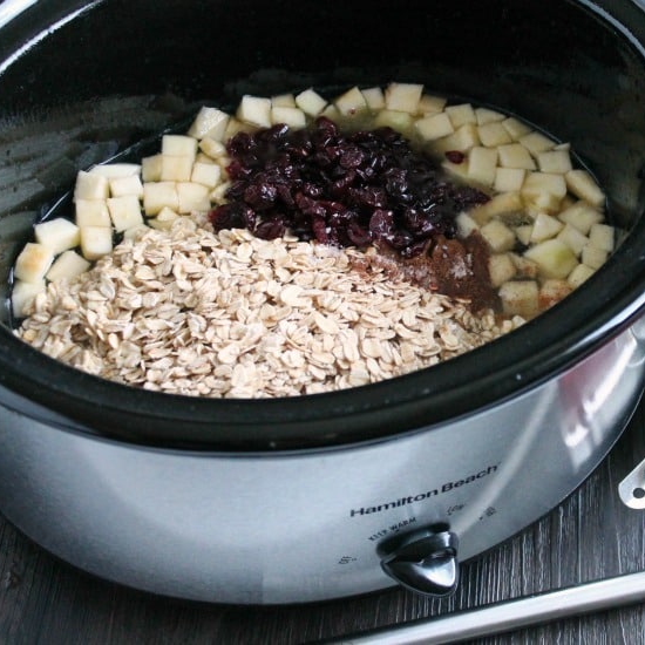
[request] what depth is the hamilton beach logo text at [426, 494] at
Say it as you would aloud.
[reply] Twenty-six inches
